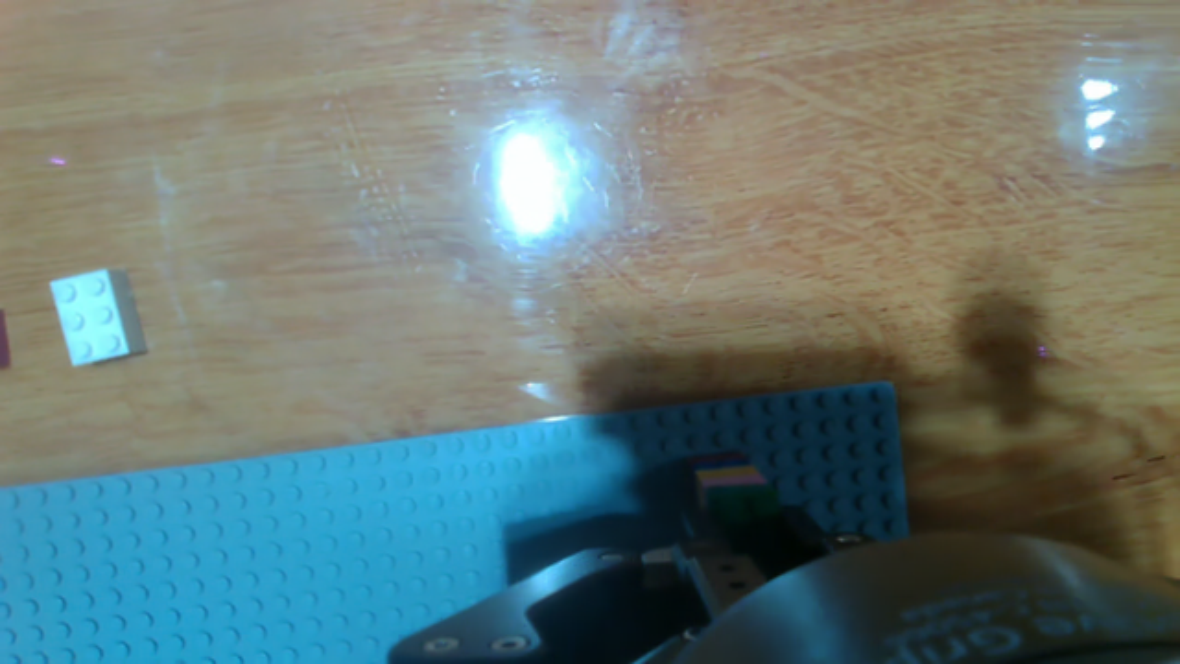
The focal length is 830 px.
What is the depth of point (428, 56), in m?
0.240
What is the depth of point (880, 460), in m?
0.250
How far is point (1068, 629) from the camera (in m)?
0.075
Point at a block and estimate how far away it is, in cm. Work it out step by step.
Location: (93, 296)
Edges: (88, 274), (109, 358)
Apparent span = √((109 − 88)² + (358 − 274)²) = 87 px
True span ≈ 2.4 cm
Depth = focal length × true span ÷ apparent span = 830 × 2.4 ÷ 87 = 22.9 cm
